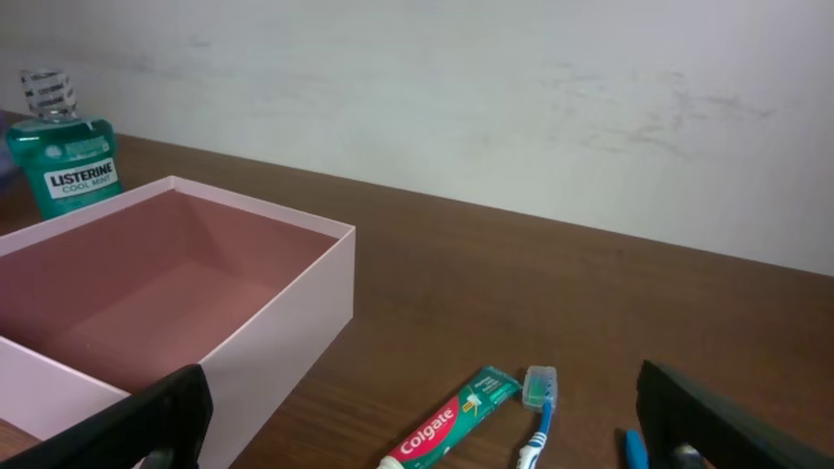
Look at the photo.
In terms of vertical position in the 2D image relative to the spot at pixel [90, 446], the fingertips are further up.
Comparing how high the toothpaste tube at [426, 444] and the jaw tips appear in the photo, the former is lower.
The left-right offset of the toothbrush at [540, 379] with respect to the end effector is 95 mm right.
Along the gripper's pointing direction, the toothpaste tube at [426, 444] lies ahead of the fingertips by 111 mm.
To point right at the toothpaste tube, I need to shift 8 mm right and 157 mm down.
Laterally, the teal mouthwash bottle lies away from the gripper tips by 307 mm left.
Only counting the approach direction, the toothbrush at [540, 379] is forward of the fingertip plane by 174 mm.
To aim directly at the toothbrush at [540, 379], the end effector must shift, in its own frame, down.
